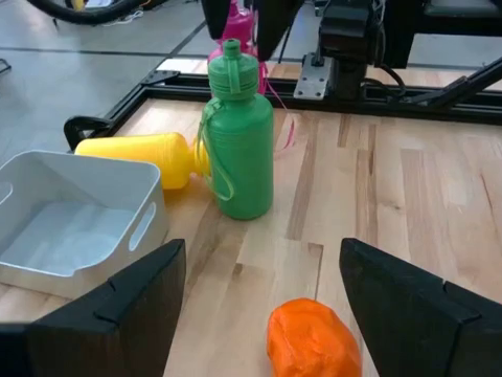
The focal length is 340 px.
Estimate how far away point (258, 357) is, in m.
0.289
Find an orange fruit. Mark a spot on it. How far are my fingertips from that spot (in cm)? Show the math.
Where the fingertips would meet: at (265, 251), depth ≈ 11.0 cm
Orange fruit: at (316, 337), depth ≈ 23.6 cm
Ahead = object depth - fingertip depth = 23.6 - 11.0 = 12.6 cm
Right of the fingertips ≈ 4.7 cm
Down from the fingertips ≈ 8.3 cm
Distance = √(ahead² + right² + down²) = √(12.6² + 4.7² + 8.3²) = 15.8 cm
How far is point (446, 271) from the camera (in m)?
0.333
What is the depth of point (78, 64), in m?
3.150
